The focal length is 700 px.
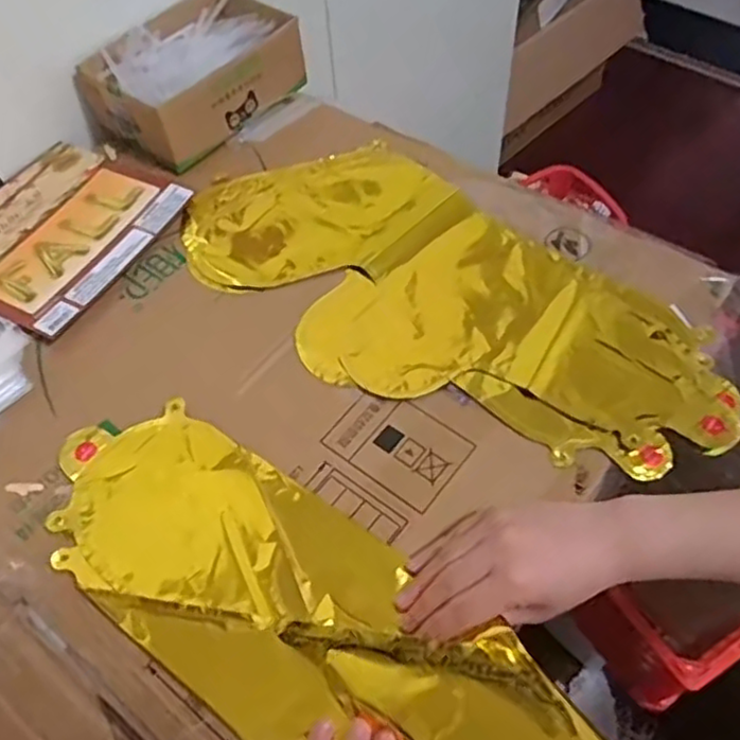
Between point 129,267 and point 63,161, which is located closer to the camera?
point 129,267

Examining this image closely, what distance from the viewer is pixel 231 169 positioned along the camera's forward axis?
681 millimetres

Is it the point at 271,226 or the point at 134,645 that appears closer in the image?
the point at 134,645

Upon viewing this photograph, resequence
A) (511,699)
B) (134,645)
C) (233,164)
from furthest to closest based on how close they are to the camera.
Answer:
1. (233,164)
2. (134,645)
3. (511,699)

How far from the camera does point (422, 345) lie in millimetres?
528

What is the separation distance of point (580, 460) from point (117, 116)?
0.525 metres

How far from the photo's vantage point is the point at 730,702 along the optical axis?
1.011m

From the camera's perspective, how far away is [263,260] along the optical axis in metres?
0.603

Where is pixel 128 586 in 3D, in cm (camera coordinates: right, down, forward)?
(-15.3, 13.8, 43.9)

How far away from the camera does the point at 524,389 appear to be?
51.3 centimetres

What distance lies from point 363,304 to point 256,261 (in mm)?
112

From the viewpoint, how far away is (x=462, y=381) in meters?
0.518

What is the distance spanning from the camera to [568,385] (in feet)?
1.687

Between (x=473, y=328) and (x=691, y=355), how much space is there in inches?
6.38

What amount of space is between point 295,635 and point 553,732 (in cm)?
15.4

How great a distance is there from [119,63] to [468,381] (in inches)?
18.59

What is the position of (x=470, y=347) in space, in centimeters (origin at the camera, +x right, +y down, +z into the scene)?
(7.5, -1.7, 53.4)

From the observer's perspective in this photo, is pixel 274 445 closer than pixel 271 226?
Yes

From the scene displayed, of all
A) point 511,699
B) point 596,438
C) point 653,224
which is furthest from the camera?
point 653,224

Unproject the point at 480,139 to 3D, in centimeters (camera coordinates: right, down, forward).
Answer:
(23.1, -48.1, 149.5)

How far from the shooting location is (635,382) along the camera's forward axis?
51.3cm

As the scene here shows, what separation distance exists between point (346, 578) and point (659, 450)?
0.761ft

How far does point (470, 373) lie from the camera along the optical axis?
1.710ft
